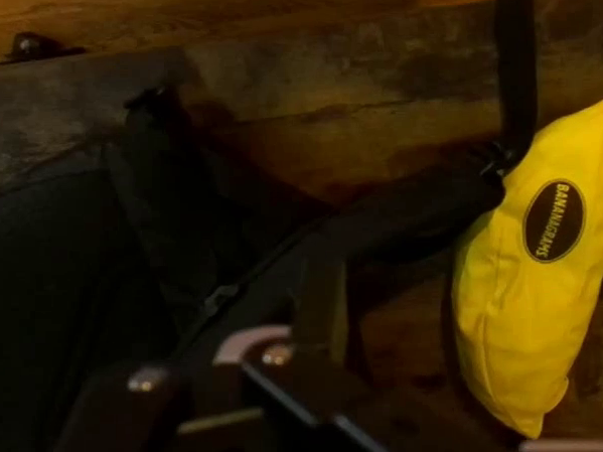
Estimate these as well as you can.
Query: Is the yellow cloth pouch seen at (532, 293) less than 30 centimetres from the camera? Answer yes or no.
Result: No.
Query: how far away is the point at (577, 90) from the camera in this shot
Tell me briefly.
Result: Close to 40.6 centimetres.
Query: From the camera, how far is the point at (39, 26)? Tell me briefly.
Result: Somewhere near 127.8 centimetres.
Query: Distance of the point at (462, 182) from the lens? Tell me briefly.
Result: About 37.7 centimetres from the camera.
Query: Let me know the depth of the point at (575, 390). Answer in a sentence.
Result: The point at (575, 390) sits about 46.4 centimetres away.
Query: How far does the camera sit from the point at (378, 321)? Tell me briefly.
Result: Roughly 47.4 centimetres.
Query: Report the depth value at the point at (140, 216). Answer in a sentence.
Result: The camera is 41.3 centimetres from the point at (140, 216).
